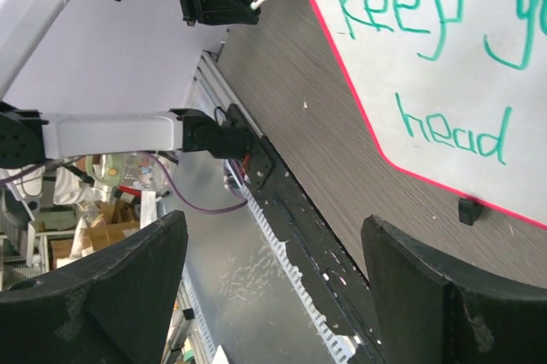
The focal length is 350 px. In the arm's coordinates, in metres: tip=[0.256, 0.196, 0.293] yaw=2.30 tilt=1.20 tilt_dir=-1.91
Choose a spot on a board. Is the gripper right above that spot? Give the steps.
Board: at (486, 59)
Spot straight below the gripper: (501, 213)
Error right in the image ≈ 0.039 m, after correcting for the viewing angle (in raw pixels, the point is left of the landing spot)
Error up in the image ≈ 0.093 m
Image right, in the arm's axes = (cos(yaw), sin(yaw)) = (cos(2.30), sin(2.30)) = (-0.666, 0.746)
Image up, in the arm's axes = (-sin(yaw), cos(yaw)) = (-0.746, -0.666)
Move = error right * image right + error up * image up = 0.039 * (-0.666, 0.746) + 0.093 * (-0.746, -0.666) = (-0.095, -0.033) m
Goal = tip + move = (0.256, 0.196) + (-0.095, -0.033) = (0.161, 0.163) m
Length of the move = sqrt((-0.095)^2 + (-0.033)^2) = 0.101 m
Lined up (within 0.02 m)? 0.101 >= 0.02, so no
